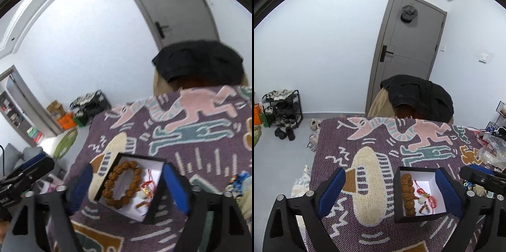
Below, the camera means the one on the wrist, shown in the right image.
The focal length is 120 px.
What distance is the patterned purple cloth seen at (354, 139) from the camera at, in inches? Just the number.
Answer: 14.7
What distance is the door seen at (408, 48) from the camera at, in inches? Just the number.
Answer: 52.8
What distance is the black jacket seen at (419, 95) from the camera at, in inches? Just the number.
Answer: 25.5
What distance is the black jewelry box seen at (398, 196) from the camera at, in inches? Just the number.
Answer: 7.9
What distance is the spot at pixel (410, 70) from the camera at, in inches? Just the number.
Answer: 60.8
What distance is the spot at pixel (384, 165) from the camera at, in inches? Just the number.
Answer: 12.2
